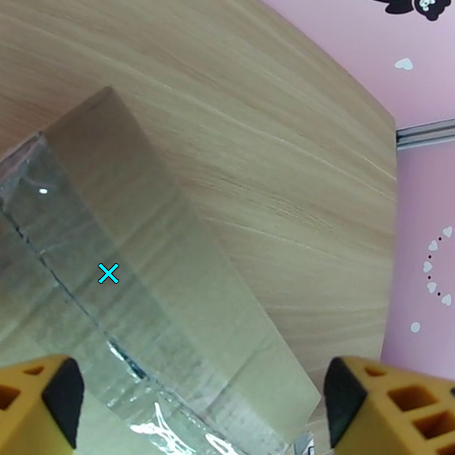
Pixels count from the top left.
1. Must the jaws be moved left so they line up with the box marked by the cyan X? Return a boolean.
true
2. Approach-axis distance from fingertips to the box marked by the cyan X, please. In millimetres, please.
51 millimeters
